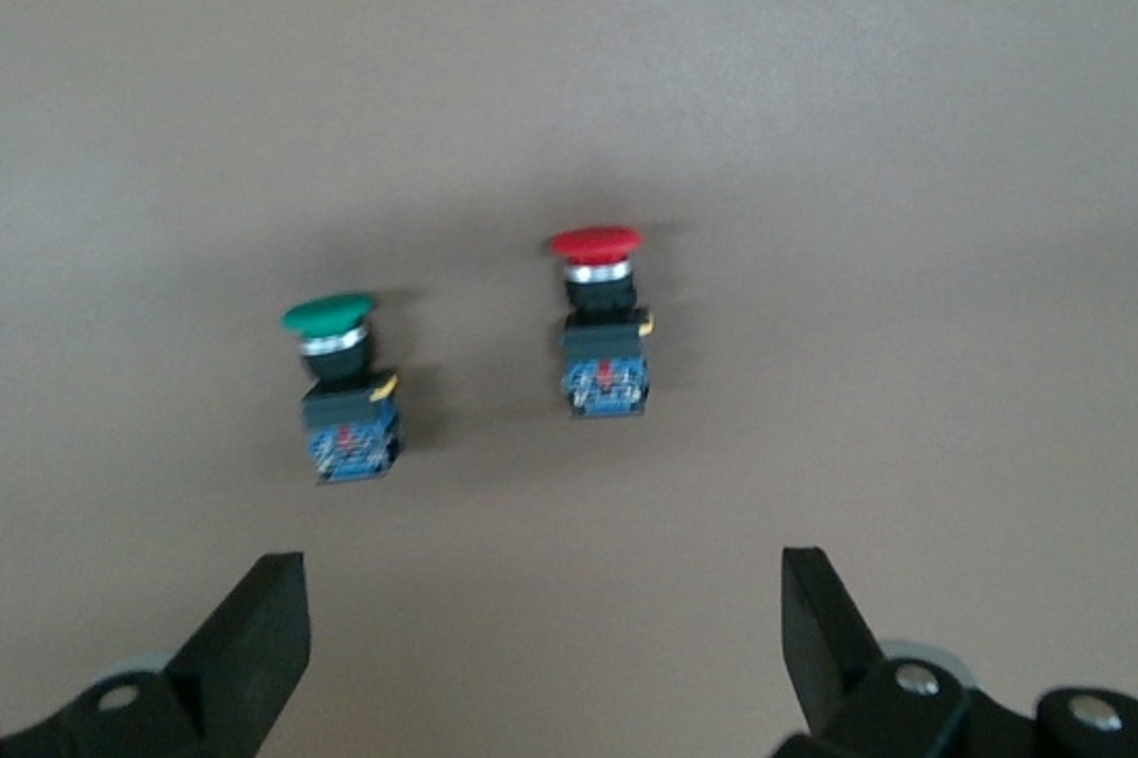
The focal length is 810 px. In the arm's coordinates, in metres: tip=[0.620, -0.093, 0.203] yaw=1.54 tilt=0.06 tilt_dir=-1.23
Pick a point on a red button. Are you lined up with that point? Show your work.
Red button: pixel (604, 245)
Spot straight below the gripper: (594, 348)
Error right in the picture: about 0.005 m
Error up in the picture: about 0.045 m
Picture right, in the arm's axes = (cos(yaw), sin(yaw)) = (cos(1.54), sin(1.54)) = (0.031, 1.000)
Picture up, in the arm's axes = (-sin(yaw), cos(yaw)) = (-1.000, 0.031)
Move = error right * picture right + error up * picture up = 0.005 * (0.031, 1.000) + 0.045 * (-1.000, 0.031) = (-0.045, 0.006) m
Target = tip + move = (0.620, -0.093) + (-0.045, 0.006) = (0.575, -0.087) m
Distance to move = sqrt((-0.045)^2 + 0.006^2) = 0.045 m
Lined up (within 0.02 m)? 0.045 >= 0.02, so no
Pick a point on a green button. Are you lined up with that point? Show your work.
Green button: pixel (335, 314)
Spot straight below the gripper: (594, 348)
Error right in the picture: about -0.114 m
Error up in the picture: about 0.016 m
Picture right, in the arm's axes = (cos(yaw), sin(yaw)) = (cos(1.54), sin(1.54)) = (0.031, 1.000)
Picture up, in the arm's axes = (-sin(yaw), cos(yaw)) = (-1.000, 0.031)
Move = error right * picture right + error up * picture up = -0.114 * (0.031, 1.000) + 0.016 * (-1.000, 0.031) = (-0.020, -0.114) m
Target = tip + move = (0.620, -0.093) + (-0.020, -0.114) = (0.600, -0.207) m
Distance to move = sqrt((-0.020)^2 + (-0.114)^2) = 0.116 m
Lined up (within 0.02 m)? 0.116 >= 0.02, so no
